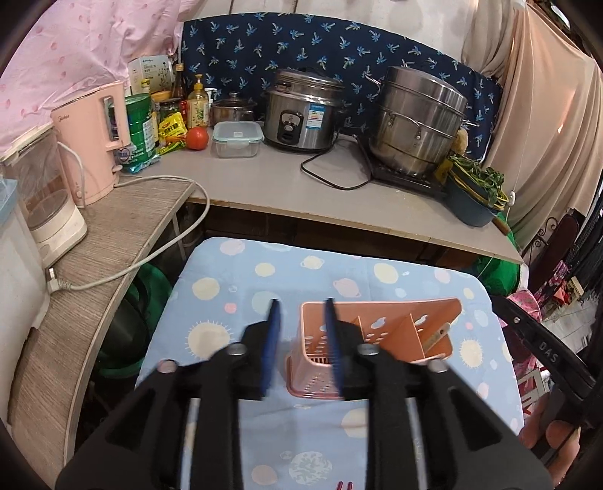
[request] How much distance separates the camera from the spot at column 462, row 213? I need it in meters. Round it.
[reply] 0.60 m.
[request] Along the viewing direction, how far away is the spot at column 359, row 62? I need it in meters. Round it.
[reply] 0.68 m.
[request] So which is further, the spot at column 323, row 184 or the spot at column 420, row 384?
[reply] The spot at column 323, row 184.
[request] Which object lies further away from the lens, the spot at column 253, row 295 or the spot at column 309, row 98?
[reply] The spot at column 309, row 98.
[request] Could you estimate how far the spot at column 259, row 376 is from the camera? I need it in meters. Round it.
[reply] 0.07 m.
